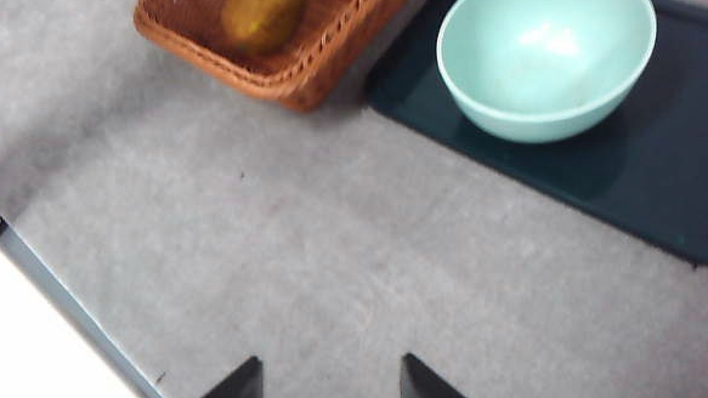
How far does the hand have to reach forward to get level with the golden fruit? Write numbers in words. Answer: Thirty-four centimetres.
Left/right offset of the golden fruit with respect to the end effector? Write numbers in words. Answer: Five centimetres left.
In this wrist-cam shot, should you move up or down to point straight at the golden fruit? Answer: Up.
